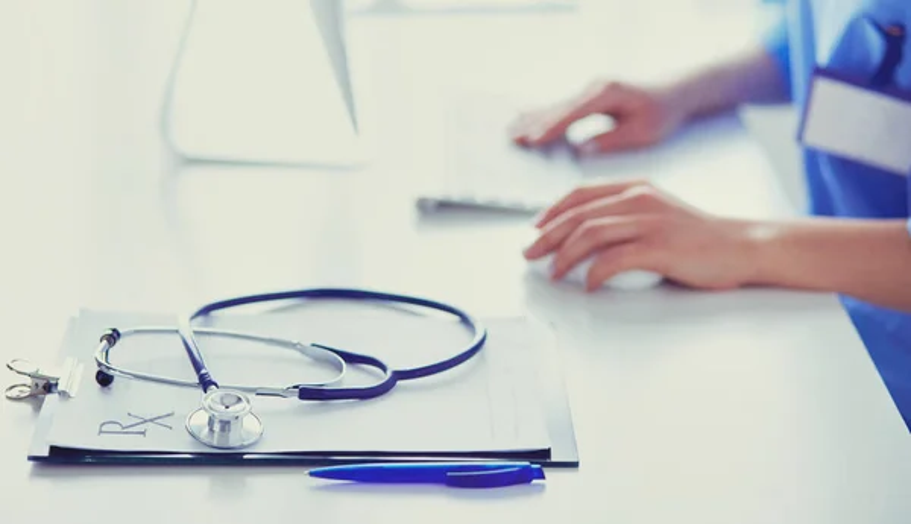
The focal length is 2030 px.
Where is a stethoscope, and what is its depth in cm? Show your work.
Position in the image: (234, 401)
Opposite edges: (104, 386), (486, 337)
Apparent size = √((486 − 104)² + (386 − 337)²) = 385 px
Physical size ≈ 23.2 cm
Distance = focal length × physical size ÷ apparent size = 2030 × 23.2 ÷ 385 = 122.3 cm
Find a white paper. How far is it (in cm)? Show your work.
Position in the image: (318, 426)
Opposite edges: (49, 398), (532, 385)
Apparent size = √((532 − 49)² + (398 − 385)²) = 483 px
Physical size ≈ 30.0 cm
Distance = focal length × physical size ÷ apparent size = 2030 × 30.0 ÷ 483 = 126.1 cm
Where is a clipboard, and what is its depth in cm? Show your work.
Position in the image: (319, 459)
Opposite edges: (28, 454), (570, 418)
Apparent size = √((570 − 28)² + (454 − 418)²) = 543 px
Physical size ≈ 33.1 cm
Distance = focal length × physical size ÷ apparent size = 2030 × 33.1 ÷ 543 = 123.7 cm
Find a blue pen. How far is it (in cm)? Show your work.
Position in the image: (438, 474)
Opposite edges: (310, 474), (541, 474)
Apparent size = 541 − 310 = 231 px
Physical size ≈ 13.6 cm
Distance = focal length × physical size ÷ apparent size = 2030 × 13.6 ÷ 231 = 119.5 cm
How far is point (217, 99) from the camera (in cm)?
161.7
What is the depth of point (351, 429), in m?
1.231
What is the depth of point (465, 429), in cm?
124.2
